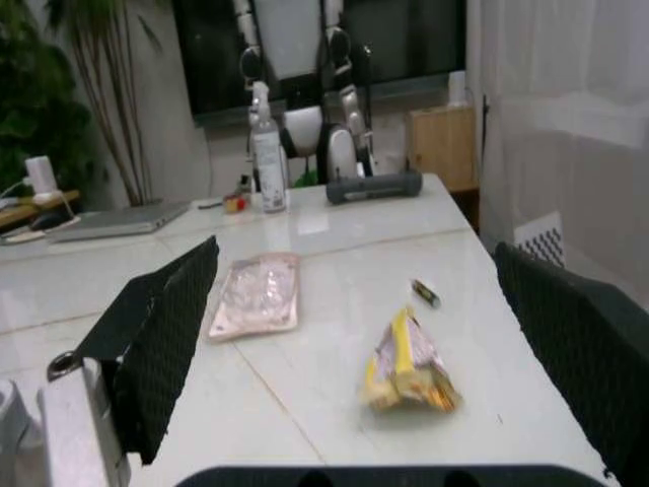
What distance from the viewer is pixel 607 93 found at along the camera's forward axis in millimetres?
992

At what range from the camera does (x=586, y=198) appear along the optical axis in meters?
1.109

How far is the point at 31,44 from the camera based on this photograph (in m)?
2.257

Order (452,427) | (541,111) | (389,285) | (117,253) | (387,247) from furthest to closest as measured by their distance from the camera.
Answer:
(541,111) → (117,253) → (387,247) → (389,285) → (452,427)

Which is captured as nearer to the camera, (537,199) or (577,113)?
(577,113)

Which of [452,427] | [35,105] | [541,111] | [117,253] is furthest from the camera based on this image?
[35,105]

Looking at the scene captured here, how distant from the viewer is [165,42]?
8.305ft

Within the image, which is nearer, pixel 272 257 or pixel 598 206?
pixel 272 257

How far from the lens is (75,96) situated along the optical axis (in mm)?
2594

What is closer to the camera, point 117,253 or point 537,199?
point 117,253

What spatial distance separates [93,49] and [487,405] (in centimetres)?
303.4

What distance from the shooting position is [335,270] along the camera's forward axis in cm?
47.5

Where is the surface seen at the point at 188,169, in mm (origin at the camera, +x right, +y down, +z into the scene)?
(-1145, -458, 2792)

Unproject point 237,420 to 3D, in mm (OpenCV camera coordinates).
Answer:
(-70, 111, 270)

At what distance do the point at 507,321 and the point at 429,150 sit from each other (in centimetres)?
194.1

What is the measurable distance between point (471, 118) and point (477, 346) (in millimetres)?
2036

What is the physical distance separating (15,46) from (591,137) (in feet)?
10.969

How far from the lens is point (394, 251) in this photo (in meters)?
0.499

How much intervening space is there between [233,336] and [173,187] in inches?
109.69

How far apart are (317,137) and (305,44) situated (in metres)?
0.217

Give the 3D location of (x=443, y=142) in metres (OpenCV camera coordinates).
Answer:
(0.782, -0.477, 2.106)

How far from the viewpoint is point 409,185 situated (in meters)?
0.708

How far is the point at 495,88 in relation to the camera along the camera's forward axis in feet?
5.848
